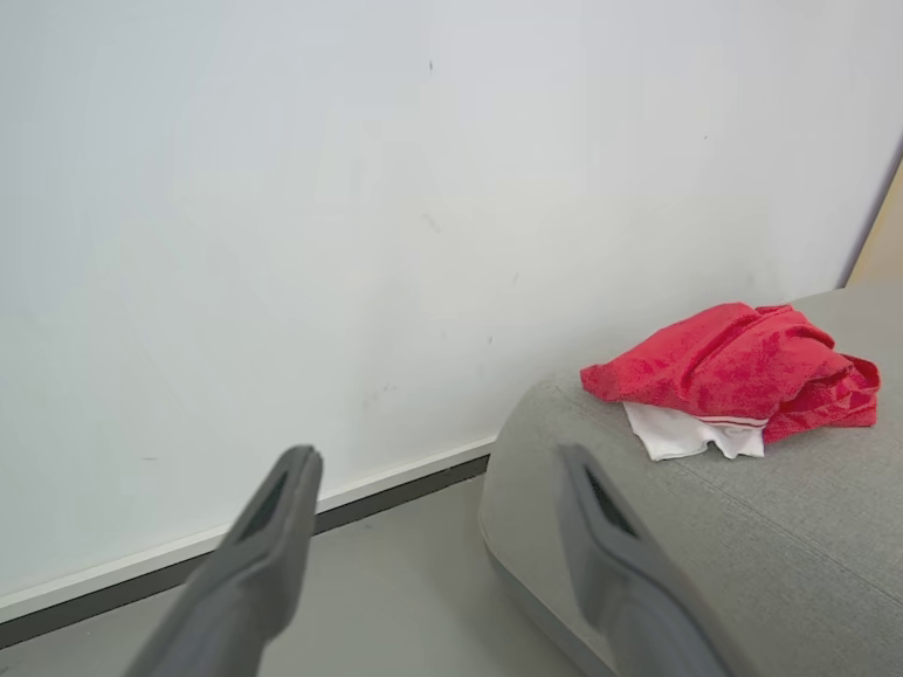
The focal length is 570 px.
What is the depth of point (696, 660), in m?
0.065
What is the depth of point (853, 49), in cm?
101.6
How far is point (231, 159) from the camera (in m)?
0.533
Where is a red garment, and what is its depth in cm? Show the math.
Position in the image: (744, 364)
Opposite edges: (647, 340), (876, 401)
Size in the image = √((876 − 647)² + (401 − 340)²) = 237 px
Physical size ≈ 20.4 cm
Depth = focal length × physical size / size in the image = 570 × 20.4 / 237 = 49.1 cm
